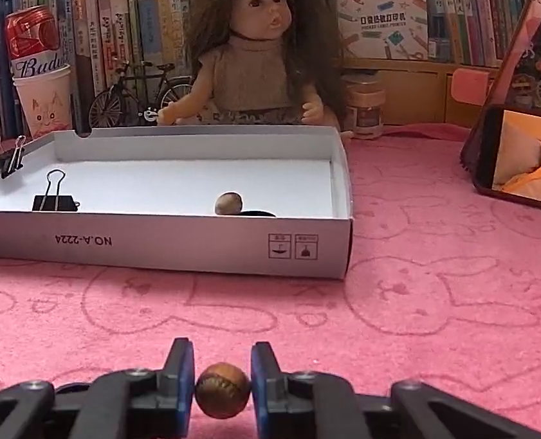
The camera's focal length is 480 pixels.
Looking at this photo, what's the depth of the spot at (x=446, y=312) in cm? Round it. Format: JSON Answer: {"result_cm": 23}
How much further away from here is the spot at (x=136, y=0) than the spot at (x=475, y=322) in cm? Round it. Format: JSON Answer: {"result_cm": 37}
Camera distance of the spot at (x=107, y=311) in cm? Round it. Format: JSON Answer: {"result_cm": 23}
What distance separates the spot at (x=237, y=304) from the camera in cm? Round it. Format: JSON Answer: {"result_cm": 24}
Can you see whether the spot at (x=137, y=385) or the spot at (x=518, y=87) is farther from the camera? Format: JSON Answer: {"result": "spot at (x=518, y=87)"}
